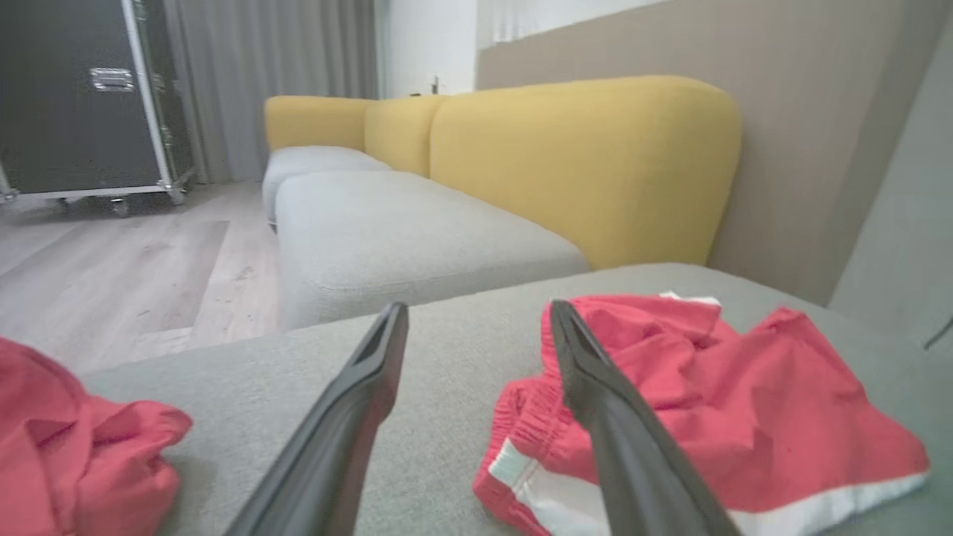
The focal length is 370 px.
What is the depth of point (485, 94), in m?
1.21
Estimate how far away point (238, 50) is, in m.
2.62
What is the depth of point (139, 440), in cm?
16.8
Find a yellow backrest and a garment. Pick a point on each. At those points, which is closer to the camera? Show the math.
Yellow backrest: at (600, 157), depth ≈ 75.4 cm
Garment: at (802, 456), depth ≈ 20.2 cm
Compare the depths: 20.2 < 75.4
Closer: garment
